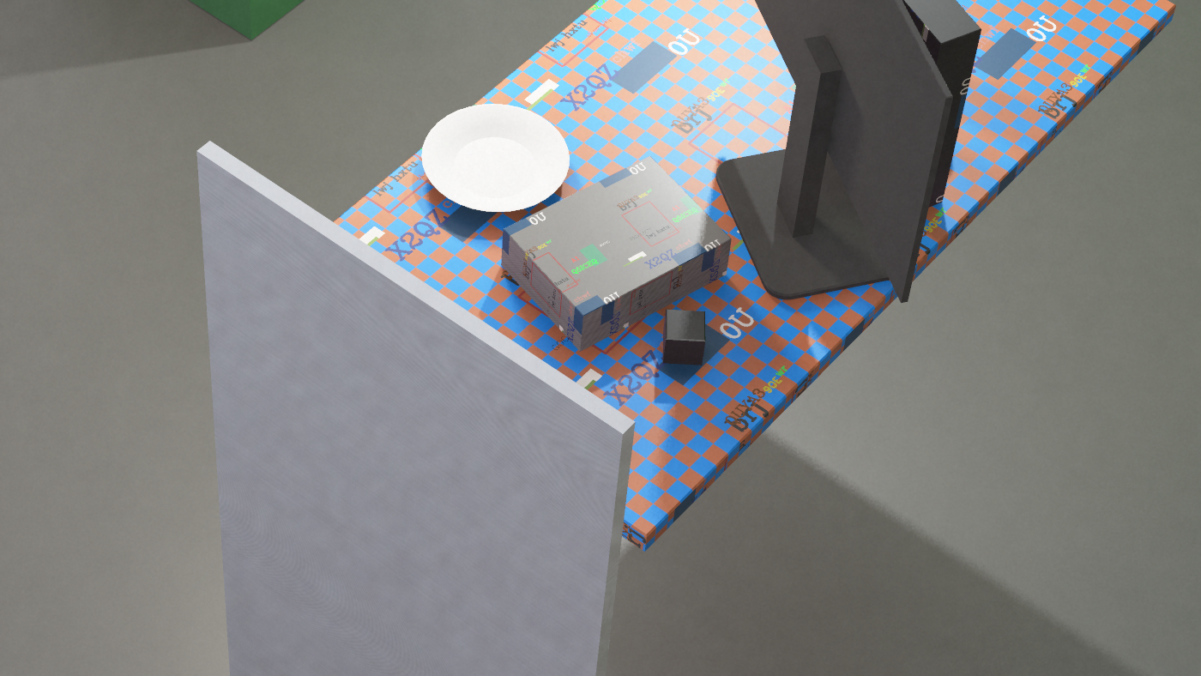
[request] What's the range from the camera to the plate @ x=495, y=158 (cm)?
[reply] From the lens, the plate @ x=495, y=158 is about 344 cm away.
[request] Which is nearer to the camera, would you say: the cube @ x=684, y=337 or point x=837, y=643?
[reply] Of the two, the cube @ x=684, y=337 and point x=837, y=643, the one nearest the camera is the cube @ x=684, y=337.
[request] Camera distance of the monitor @ x=869, y=139 (cm)?
[reply] From where the picture was taken, the monitor @ x=869, y=139 is about 315 cm away.
[request] Quick one: depth of the box @ x=615, y=252 (cm)?
[reply] The box @ x=615, y=252 is at a depth of 328 cm.
